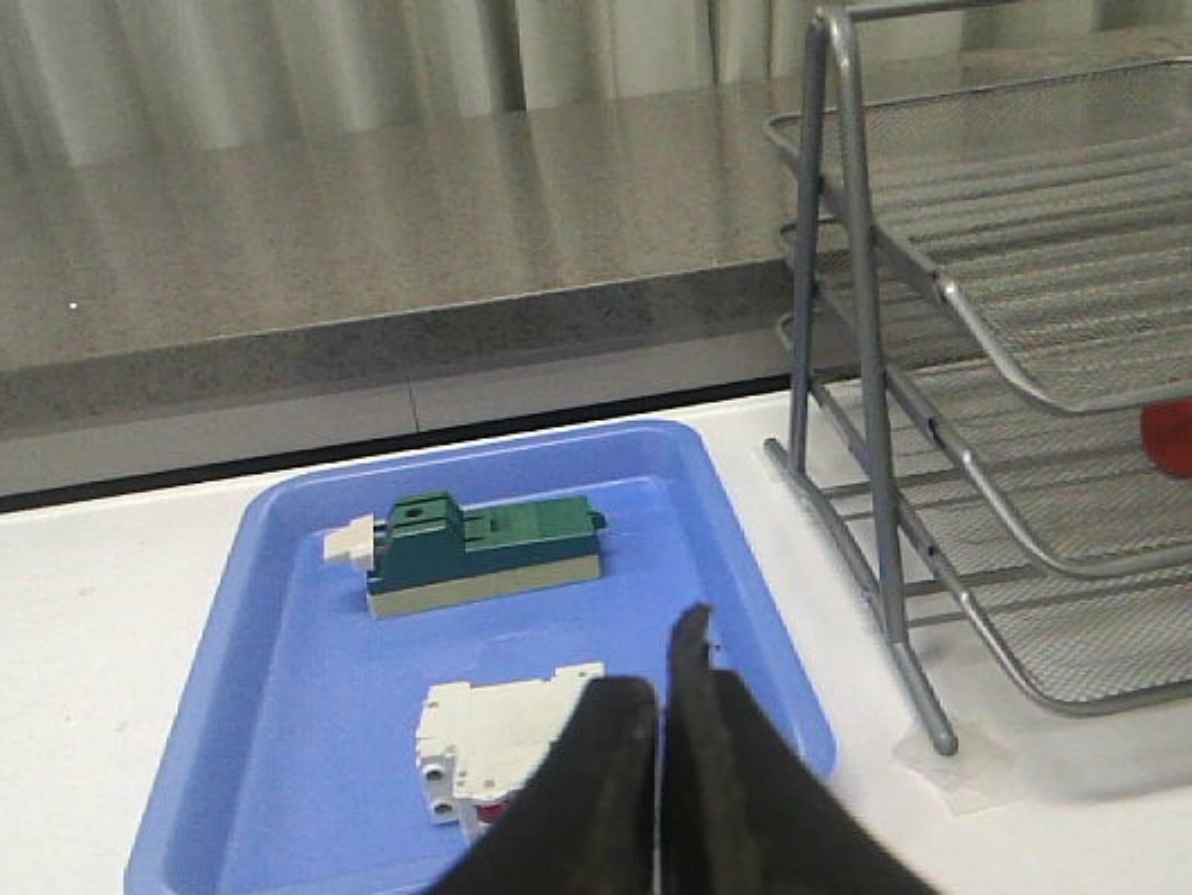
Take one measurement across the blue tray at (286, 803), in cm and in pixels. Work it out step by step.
Real size ≈ 26.7 cm
Edge pixels: (169, 741), (756, 567)
Size in the image = √((756 − 169)² + (741 − 567)²) = 612 px
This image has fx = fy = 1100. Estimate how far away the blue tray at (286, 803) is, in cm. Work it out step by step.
Depth = focal length × real size ÷ size in the image = 1100 × 26.7 ÷ 612 = 48.0 cm
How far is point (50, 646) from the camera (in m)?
0.58
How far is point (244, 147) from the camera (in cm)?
116.1
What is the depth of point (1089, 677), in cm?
45.5
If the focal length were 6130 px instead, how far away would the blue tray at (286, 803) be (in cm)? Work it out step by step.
Depth = focal length × real size ÷ size in the image = 6130 × 26.7 ÷ 612 = 267.4 cm
